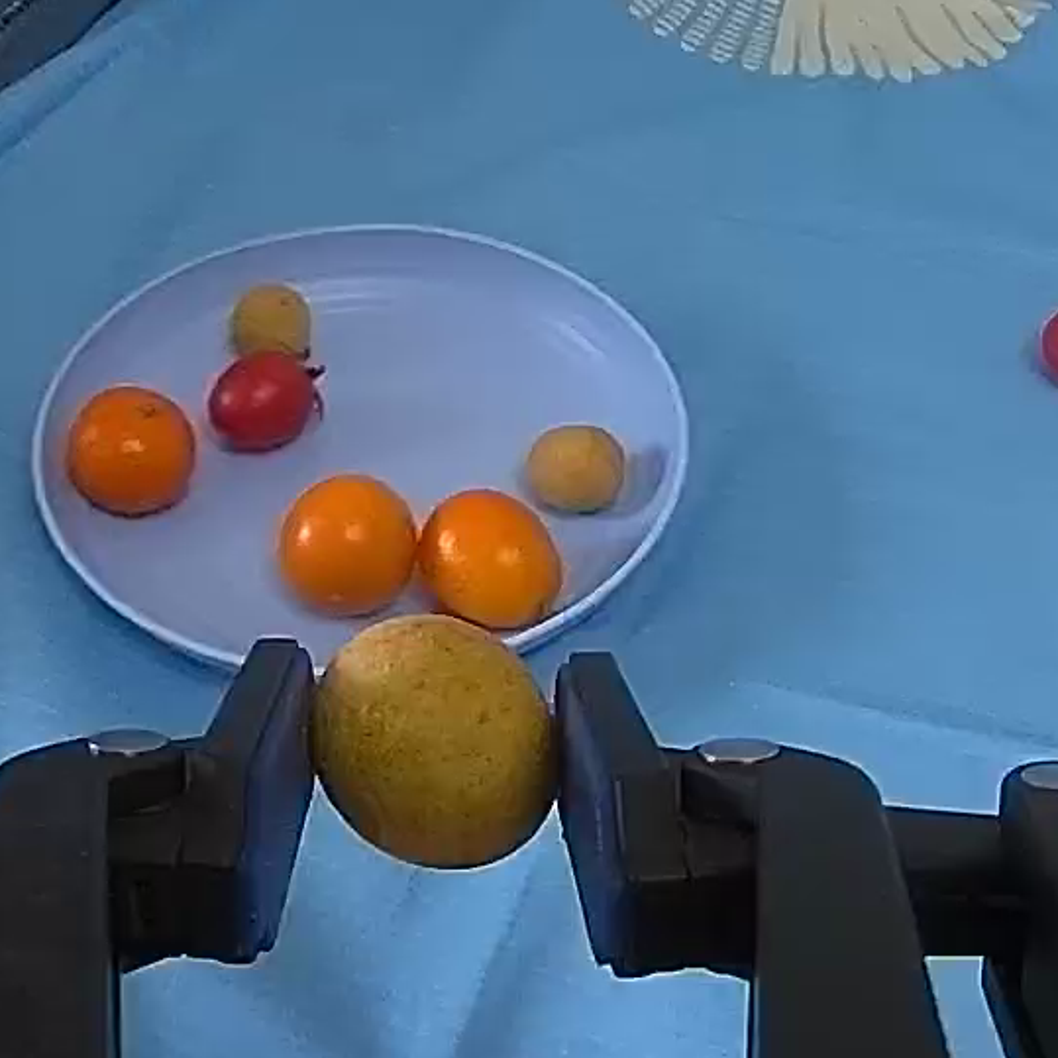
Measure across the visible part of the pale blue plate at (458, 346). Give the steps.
True size ≈ 19.8 cm
Edges: (35, 463), (687, 424)
Size in the image = √((687 - 35)² + (463 - 424)²) = 653 px
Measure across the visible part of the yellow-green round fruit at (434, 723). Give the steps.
True size ≈ 2.3 cm
Edges: (434, 615), (434, 866)
Size in the image = 866 - 615 = 251 px
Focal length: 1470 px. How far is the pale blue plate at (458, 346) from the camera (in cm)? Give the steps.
Distance = focal length × true size / size in the image = 1470 × 19.8 / 653 = 44.6 cm
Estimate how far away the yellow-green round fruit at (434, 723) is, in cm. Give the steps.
Distance = focal length × true size / size in the image = 1470 × 2.3 / 251 = 13.5 cm
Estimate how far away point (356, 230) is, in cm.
51.0
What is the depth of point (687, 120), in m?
0.603
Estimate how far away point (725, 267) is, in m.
0.532
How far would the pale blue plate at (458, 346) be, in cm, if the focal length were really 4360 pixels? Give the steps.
Distance = focal length × true size / size in the image = 4360 × 19.8 / 653 = 132.2 cm
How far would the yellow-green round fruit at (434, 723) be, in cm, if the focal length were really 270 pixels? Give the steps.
Distance = focal length × true size / size in the image = 270 × 2.3 / 251 = 2.5 cm
